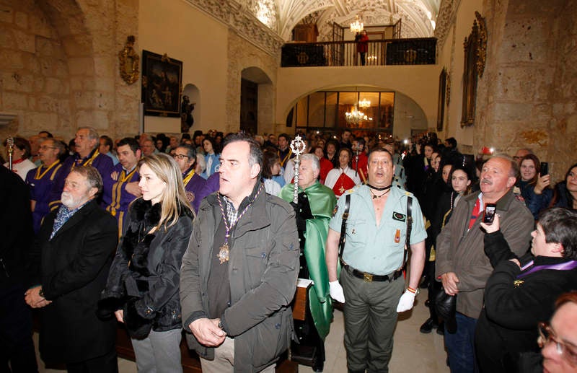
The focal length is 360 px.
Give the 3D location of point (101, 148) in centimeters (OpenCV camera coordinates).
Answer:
(-327, -67, 629)

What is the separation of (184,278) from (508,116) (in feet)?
16.7

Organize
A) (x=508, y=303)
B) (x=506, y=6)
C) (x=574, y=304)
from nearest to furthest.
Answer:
(x=574, y=304) → (x=508, y=303) → (x=506, y=6)

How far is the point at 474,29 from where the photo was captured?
20.8 ft

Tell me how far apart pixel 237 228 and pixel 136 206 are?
912 millimetres

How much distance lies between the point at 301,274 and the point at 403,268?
979mm

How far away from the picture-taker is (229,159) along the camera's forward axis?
1.98 metres

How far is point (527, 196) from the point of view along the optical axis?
13.1ft

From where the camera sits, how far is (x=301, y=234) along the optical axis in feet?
10.7

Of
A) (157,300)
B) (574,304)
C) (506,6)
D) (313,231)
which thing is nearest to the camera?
(574,304)

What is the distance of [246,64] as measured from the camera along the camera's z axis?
1447cm

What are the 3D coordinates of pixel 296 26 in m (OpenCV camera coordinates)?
(0.47, -9.01, 20.25)

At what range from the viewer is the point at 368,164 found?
276cm

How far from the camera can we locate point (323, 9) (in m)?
20.9

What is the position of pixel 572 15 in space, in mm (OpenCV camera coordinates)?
(3552, -2139, 4504)

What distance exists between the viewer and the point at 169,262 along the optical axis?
2250 mm

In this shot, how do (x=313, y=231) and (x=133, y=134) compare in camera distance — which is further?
(x=133, y=134)

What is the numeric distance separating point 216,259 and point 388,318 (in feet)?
4.90

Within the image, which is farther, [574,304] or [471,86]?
[471,86]

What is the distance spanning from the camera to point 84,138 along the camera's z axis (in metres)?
4.49

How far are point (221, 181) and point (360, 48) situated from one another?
17032 millimetres

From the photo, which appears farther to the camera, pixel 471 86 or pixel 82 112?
pixel 82 112

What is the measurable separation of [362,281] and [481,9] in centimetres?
586
